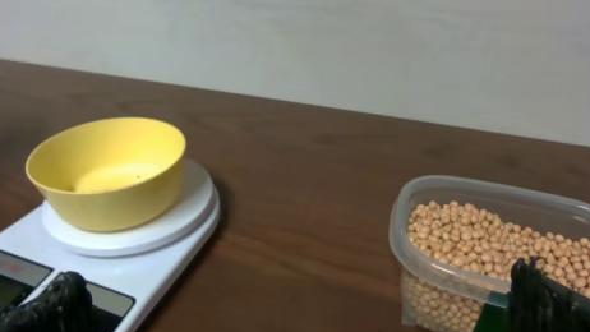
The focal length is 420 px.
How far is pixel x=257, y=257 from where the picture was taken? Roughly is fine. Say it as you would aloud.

Fourteen inches

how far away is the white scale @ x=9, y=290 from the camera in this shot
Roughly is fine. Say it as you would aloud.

Eleven inches

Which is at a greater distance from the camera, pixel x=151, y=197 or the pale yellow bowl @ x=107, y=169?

The pale yellow bowl @ x=107, y=169

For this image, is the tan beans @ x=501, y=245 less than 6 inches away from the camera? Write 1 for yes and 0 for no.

0

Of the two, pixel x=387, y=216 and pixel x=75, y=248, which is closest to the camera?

Pixel x=75, y=248

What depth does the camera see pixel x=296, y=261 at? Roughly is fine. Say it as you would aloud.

Fourteen inches

